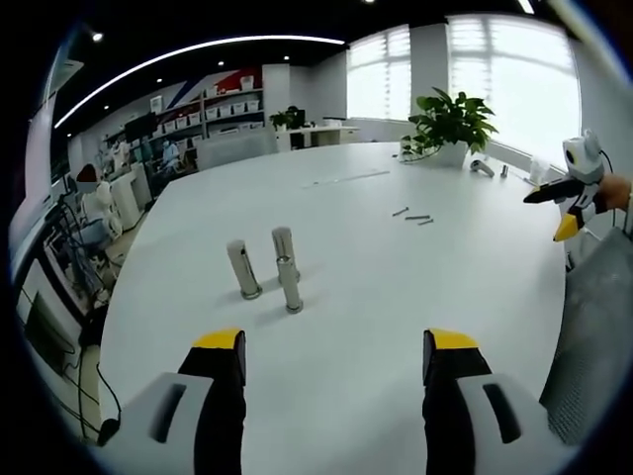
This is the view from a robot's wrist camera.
Which of the two, point x=277, y=97 or point x=368, y=115, is further from the camera? Answer in a sentence. Comparing how far point x=277, y=97 and point x=368, y=115 are from the camera, the farther is point x=277, y=97.
Please report the distance between the lens and point x=291, y=100. Answer in a sentence. Along the camera's viewing axis, point x=291, y=100 is 4.34 m out.
For this image, determine the depth of point x=395, y=226. Answer in a sentence. From the look of it, point x=395, y=226 is 0.34 m from the camera.
What's the depth to point x=424, y=72? Answer in a sentence. Point x=424, y=72 lies at roughly 1.95 m from the camera.
Let me know whether point x=449, y=289 is farther from the camera than 0.1 m. (yes/no) Yes.
What is the distance between the camera and point x=312, y=265? Answer in a sentence. From the lens, point x=312, y=265 is about 0.26 m away.
